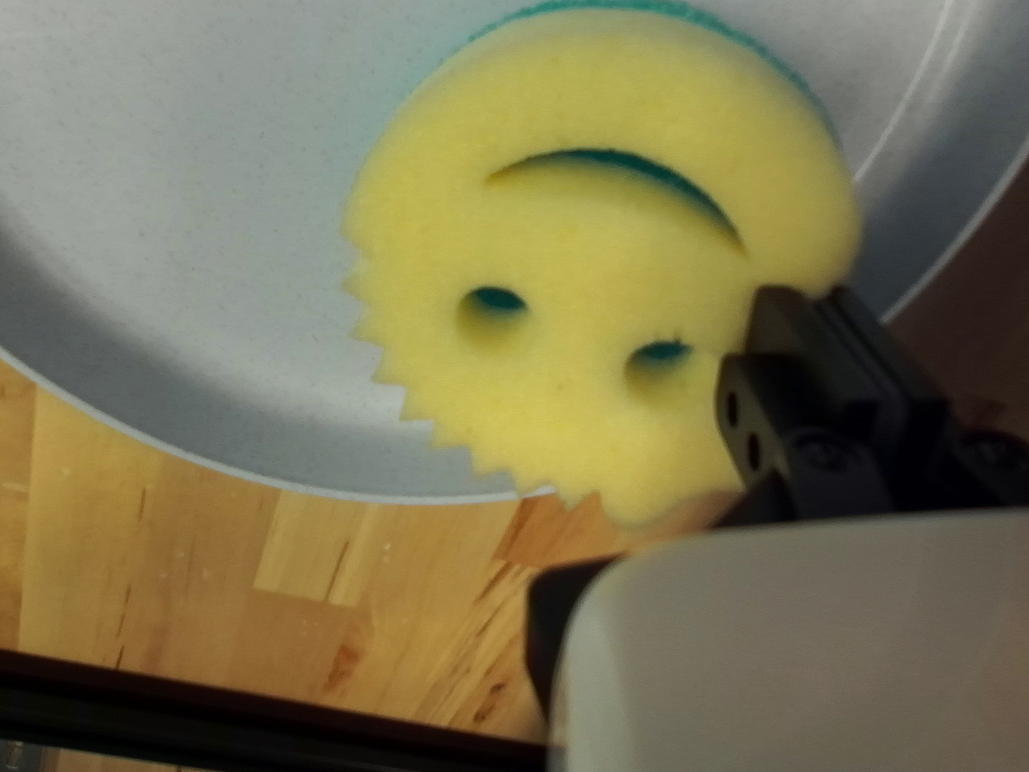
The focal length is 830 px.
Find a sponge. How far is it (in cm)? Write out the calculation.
Position in the image: (599, 257)
Edge pixels: (480, 471), (700, 25)
Size in pixels = √((700 − 480)² + (471 − 25)²) = 497 px
Physical size ≈ 10.0 cm
Depth = focal length × physical size / size in pixels = 830 × 10.0 / 497 = 16.7 cm
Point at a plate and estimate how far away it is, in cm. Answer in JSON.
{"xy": [117, 226], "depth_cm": 19.5}
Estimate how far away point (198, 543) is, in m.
0.261
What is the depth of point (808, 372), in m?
0.127
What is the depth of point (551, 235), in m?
0.154
